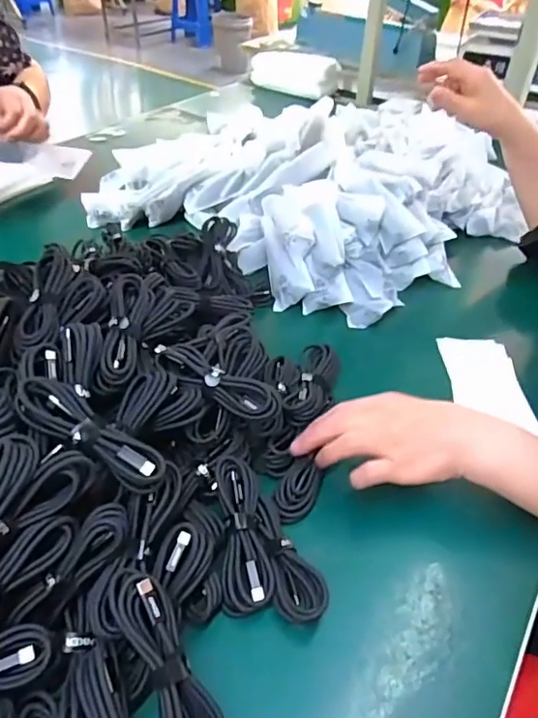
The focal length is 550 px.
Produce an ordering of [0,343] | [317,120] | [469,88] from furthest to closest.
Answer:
[317,120]
[469,88]
[0,343]

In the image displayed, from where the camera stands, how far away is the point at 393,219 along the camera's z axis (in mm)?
712

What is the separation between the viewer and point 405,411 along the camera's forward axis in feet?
1.441

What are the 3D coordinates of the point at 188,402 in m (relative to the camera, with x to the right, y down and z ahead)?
(-0.064, 0.034, 0.432)

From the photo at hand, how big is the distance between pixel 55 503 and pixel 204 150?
2.224 ft

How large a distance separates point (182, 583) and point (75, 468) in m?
0.103

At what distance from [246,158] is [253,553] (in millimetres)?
651

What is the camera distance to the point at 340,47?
4.852 feet

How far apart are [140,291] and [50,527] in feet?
0.706

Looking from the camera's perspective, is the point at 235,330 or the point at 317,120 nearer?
the point at 235,330

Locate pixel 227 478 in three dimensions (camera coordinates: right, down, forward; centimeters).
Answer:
(-3.2, 9.4, 43.0)

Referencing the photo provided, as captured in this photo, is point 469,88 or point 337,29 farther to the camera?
point 337,29

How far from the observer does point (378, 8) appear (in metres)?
1.188

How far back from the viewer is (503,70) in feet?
3.760

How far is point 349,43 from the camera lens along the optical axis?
1.470 metres

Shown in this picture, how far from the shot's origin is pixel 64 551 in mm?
353

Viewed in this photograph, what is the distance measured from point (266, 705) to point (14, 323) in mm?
349

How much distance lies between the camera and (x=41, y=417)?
1.232ft

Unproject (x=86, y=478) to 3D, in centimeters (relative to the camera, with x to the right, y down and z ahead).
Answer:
(-12.0, 7.8, 35.8)

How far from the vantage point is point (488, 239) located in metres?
0.848

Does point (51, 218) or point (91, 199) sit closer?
point (91, 199)

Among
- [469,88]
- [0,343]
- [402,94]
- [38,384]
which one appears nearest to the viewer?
[38,384]

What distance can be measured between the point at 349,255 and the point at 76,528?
485 millimetres
